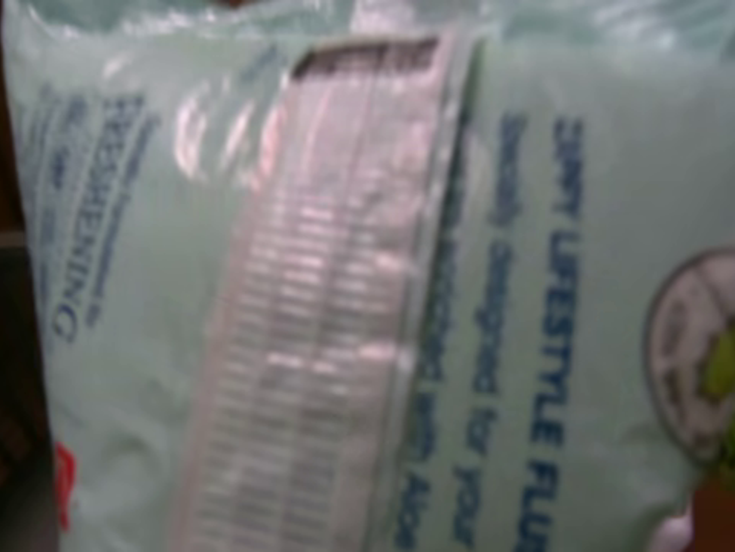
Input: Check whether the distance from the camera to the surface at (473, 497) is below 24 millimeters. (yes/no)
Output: No.
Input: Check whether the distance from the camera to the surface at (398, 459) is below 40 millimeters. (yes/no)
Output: No.
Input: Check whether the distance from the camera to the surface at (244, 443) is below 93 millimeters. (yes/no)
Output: Yes.
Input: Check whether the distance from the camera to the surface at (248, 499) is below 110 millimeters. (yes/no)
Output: Yes.
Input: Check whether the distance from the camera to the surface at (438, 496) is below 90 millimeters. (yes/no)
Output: Yes.
